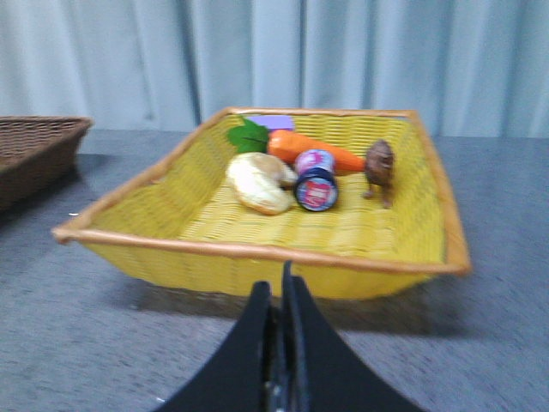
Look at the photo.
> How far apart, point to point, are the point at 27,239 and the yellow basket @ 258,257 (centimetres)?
~30.2 cm.
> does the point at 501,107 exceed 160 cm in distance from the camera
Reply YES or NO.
NO.
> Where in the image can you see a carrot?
292,145
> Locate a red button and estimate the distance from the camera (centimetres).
Red button not visible.
